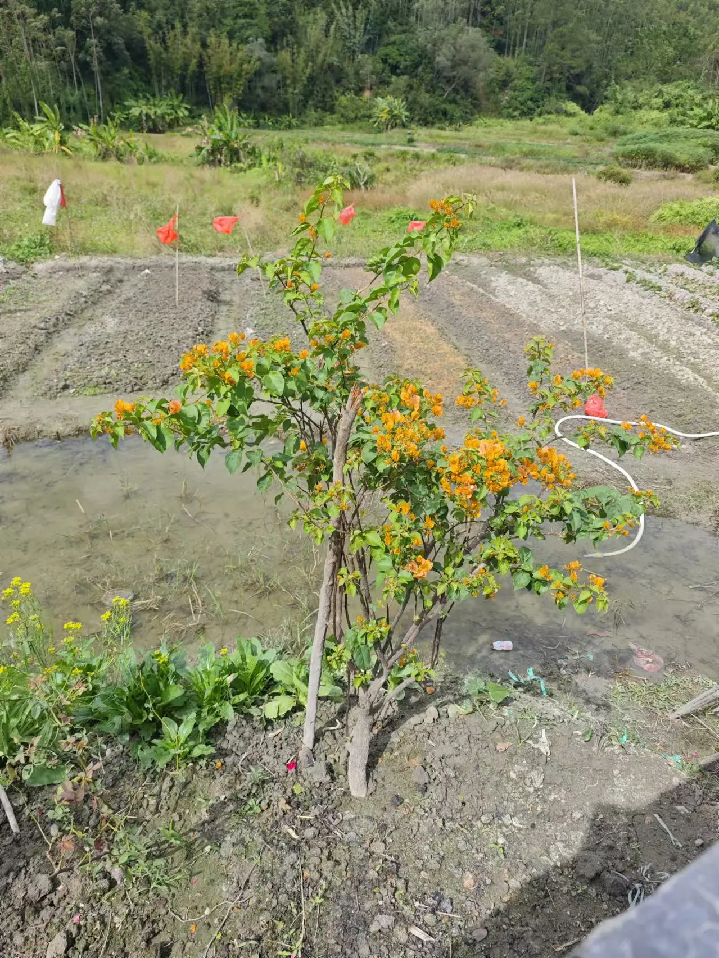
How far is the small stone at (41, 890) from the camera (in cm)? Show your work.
Edges: (26, 897), (51, 877)
Actual span ≈ 10.3 cm
Apparent span = √((51 − 26)² + (897 − 877)²) = 32 px
Focal length ≈ 600 px
Distance = focal length × actual span / apparent span = 600 × 10.3 / 32 = 193.1 cm
